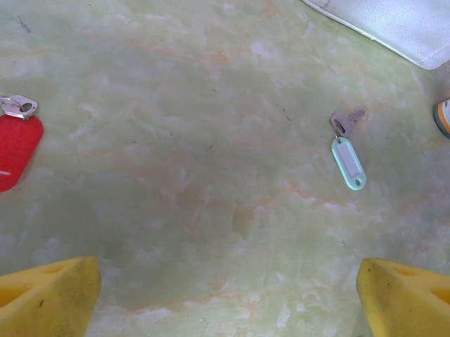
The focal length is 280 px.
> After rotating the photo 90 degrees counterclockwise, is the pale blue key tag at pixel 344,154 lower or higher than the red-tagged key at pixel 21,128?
higher
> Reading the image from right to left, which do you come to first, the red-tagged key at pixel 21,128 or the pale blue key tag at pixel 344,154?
the pale blue key tag
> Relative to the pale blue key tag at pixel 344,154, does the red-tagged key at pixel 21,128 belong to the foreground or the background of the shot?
the foreground
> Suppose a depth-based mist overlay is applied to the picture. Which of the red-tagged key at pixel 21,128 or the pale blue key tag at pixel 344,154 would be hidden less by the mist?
the red-tagged key
